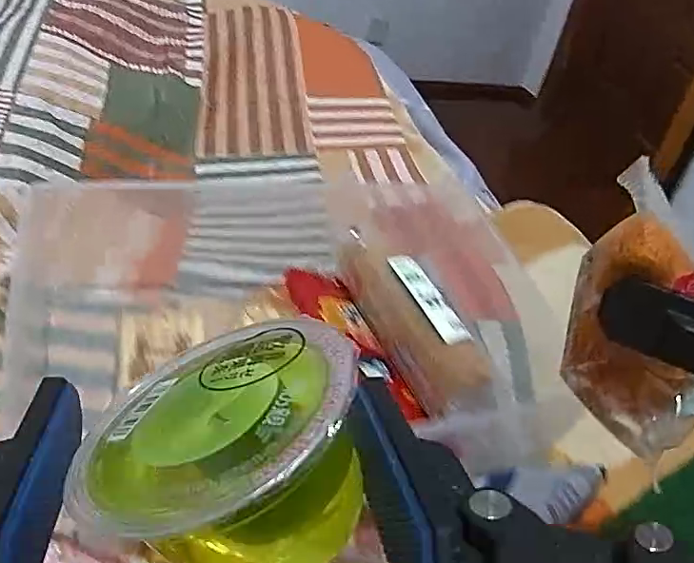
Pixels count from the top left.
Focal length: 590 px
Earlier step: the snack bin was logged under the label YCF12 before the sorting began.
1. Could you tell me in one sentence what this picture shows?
A gripper is around a clear-lidded cup with bright green contents, with a translucent plastic bin of packaged snacks behind it on a patchwork bedspread.
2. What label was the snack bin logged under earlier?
YCF12
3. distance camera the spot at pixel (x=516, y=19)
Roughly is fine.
The spot at pixel (x=516, y=19) sits about 2128 millimetres away.
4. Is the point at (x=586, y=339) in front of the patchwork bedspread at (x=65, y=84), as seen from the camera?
Yep.
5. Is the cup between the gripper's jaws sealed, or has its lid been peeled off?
Sealed
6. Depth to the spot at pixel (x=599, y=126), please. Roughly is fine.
About 2045 millimetres from the camera.
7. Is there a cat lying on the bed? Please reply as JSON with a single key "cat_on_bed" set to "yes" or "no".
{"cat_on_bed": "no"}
